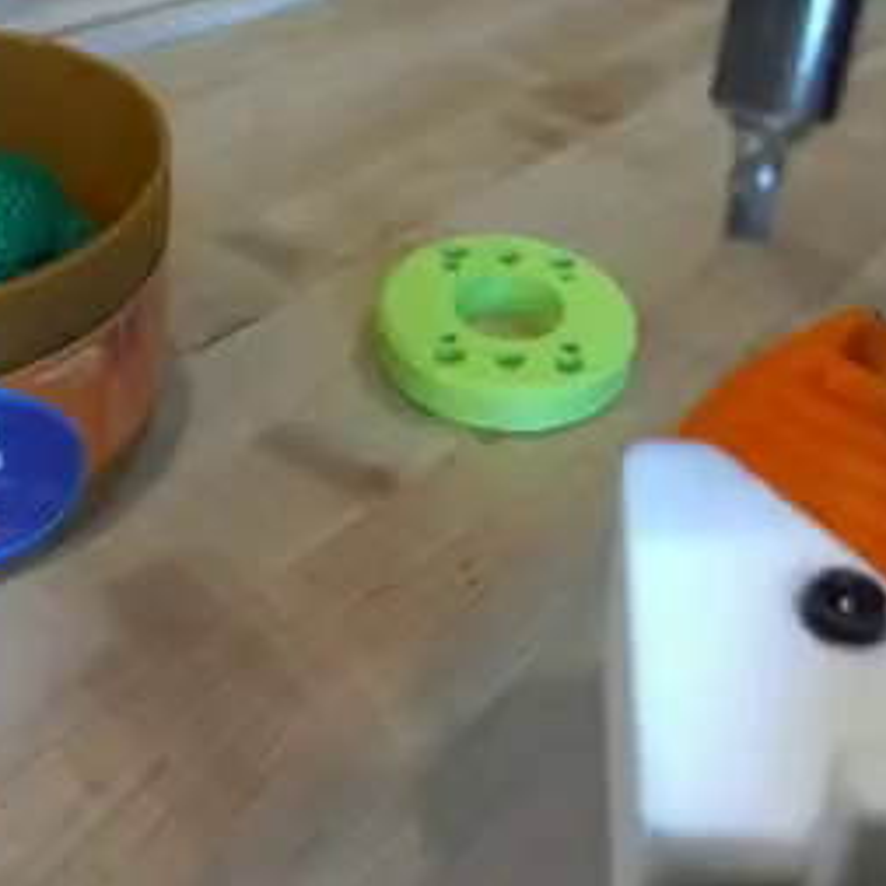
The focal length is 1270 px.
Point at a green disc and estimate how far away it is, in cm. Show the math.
Location: (502, 320)
Endpoints: (376, 332), (635, 332)
Apparent size = 635 − 376 = 259 px
Physical size ≈ 8.7 cm
Depth = focal length × physical size ÷ apparent size = 1270 × 8.7 ÷ 259 = 42.7 cm
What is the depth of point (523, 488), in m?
0.40
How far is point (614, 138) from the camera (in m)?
0.58
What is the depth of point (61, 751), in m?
0.31
